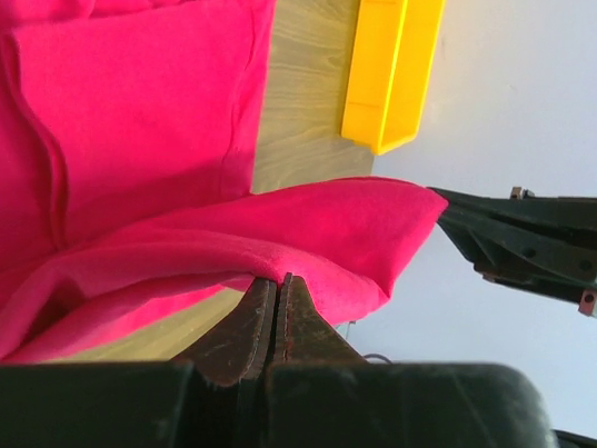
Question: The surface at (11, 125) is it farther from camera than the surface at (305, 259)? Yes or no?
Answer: Yes.

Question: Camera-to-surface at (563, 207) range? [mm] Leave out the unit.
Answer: 282

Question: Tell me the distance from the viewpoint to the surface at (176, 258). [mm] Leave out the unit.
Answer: 159

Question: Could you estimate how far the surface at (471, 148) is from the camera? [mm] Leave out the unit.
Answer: 768

